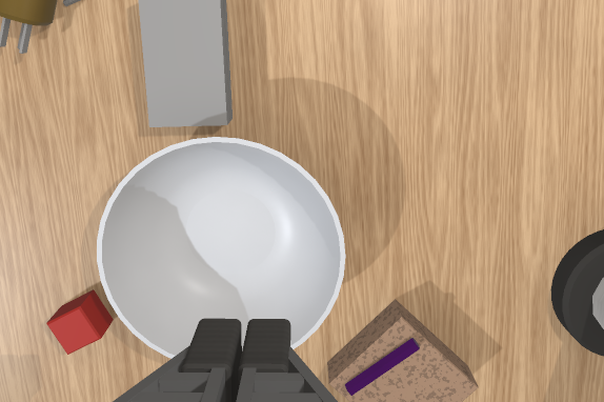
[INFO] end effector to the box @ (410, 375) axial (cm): 24.5
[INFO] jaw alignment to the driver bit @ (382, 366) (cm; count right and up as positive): +6.1, -15.4
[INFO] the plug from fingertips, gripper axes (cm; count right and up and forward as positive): -14.9, +7.3, +23.3
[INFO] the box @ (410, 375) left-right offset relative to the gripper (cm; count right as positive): +8.1
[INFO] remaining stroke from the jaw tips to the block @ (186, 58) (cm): 24.0
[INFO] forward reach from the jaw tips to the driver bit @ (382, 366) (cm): 23.6
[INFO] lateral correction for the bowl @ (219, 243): left
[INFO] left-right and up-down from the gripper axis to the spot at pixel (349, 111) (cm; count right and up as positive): +4.0, +1.0
